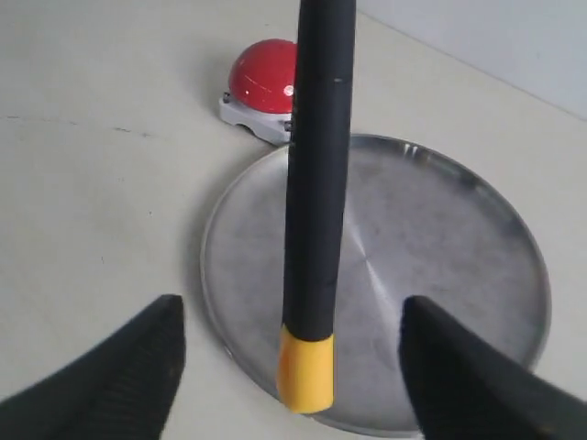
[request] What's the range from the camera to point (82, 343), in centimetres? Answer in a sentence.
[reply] From the viewpoint of this photo, point (82, 343) is 31.4 centimetres away.
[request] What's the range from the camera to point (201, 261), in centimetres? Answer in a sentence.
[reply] From the viewpoint of this photo, point (201, 261) is 34.5 centimetres away.
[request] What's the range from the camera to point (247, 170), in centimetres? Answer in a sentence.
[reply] From the viewpoint of this photo, point (247, 170) is 40.5 centimetres away.
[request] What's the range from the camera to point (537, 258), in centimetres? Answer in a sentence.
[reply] From the viewpoint of this photo, point (537, 258) is 35.3 centimetres away.
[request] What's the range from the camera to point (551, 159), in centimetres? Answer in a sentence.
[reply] From the viewpoint of this photo, point (551, 159) is 44.3 centimetres away.
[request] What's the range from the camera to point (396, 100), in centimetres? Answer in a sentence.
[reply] From the viewpoint of this photo, point (396, 100) is 49.3 centimetres away.
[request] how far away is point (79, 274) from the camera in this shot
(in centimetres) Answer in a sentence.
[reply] In this image, the depth of point (79, 274) is roughly 34.7 centimetres.
